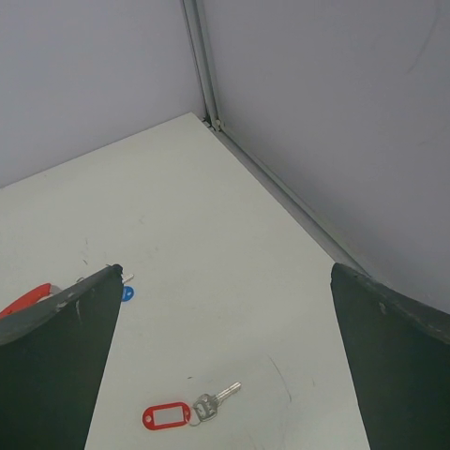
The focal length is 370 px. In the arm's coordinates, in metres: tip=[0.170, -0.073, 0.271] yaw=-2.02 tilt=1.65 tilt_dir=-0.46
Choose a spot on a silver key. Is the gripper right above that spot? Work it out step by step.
Silver key: at (205, 407)
Spot straight below the gripper: (270, 441)
Error right in the image: about -0.062 m
Error up in the image: about 0.032 m
Image right, in the arm's axes = (cos(yaw), sin(yaw)) = (cos(-2.02), sin(-2.02)) = (-0.434, -0.901)
Image up, in the arm's axes = (-sin(yaw), cos(yaw)) = (0.901, -0.434)
Move = error right * image right + error up * image up = -0.062 * (-0.434, -0.901) + 0.032 * (0.901, -0.434) = (0.056, 0.042) m
Goal = tip + move = (0.170, -0.073) + (0.056, 0.042) = (0.226, -0.031) m
Length of the move = sqrt(0.056^2 + 0.042^2) = 0.070 m
Lined up (within 0.02 m)? 0.070 >= 0.02, so no
